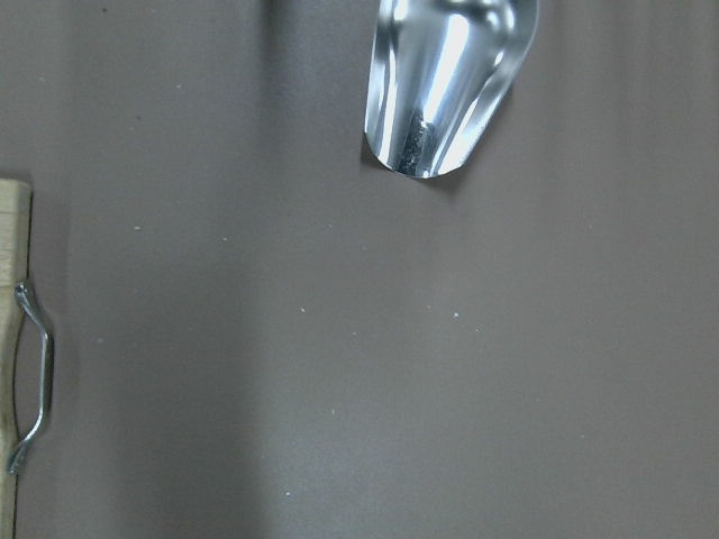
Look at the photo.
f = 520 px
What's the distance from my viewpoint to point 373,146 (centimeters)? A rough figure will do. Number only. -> 34
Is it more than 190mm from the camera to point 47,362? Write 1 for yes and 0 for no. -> 1
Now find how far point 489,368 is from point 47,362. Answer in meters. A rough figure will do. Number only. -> 0.28
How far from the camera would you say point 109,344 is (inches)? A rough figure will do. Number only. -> 13
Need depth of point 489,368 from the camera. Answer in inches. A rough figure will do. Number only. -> 14
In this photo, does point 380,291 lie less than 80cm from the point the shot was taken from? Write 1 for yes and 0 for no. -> 1
